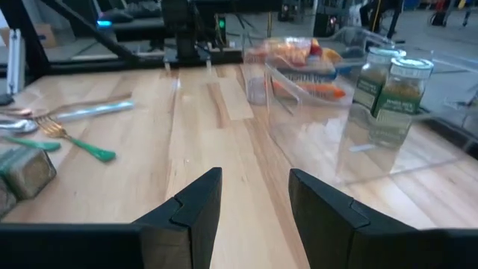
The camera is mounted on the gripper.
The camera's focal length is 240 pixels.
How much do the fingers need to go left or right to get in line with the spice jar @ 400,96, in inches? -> Right: 7.0 in.
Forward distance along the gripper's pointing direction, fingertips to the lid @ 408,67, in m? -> 0.178 m.
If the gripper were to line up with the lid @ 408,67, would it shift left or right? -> Right.
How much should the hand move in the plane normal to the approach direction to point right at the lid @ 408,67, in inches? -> Right: 7.0 in and up: 1.3 in.
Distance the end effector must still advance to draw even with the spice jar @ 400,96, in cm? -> 18.0 cm.
